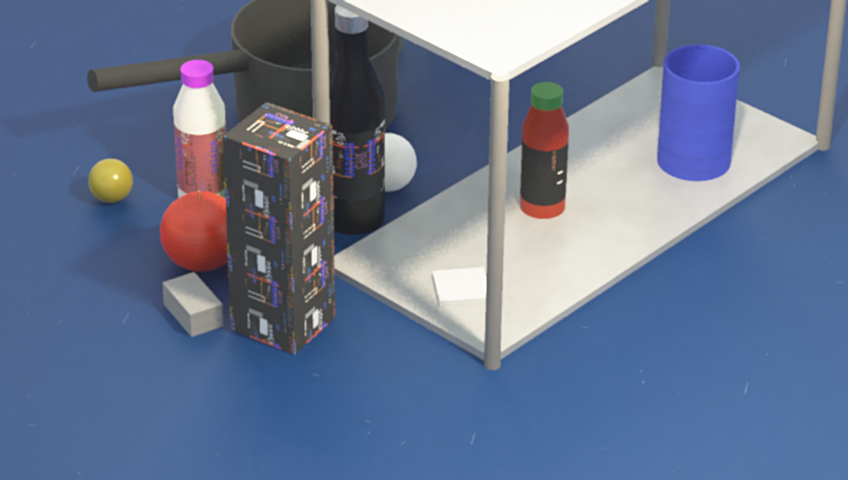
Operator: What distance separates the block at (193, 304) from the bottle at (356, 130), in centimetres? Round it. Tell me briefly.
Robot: Close to 23 centimetres.
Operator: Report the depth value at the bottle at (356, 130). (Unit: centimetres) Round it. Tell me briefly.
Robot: Close to 242 centimetres.
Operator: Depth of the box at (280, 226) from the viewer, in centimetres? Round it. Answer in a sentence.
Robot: It's about 225 centimetres away.
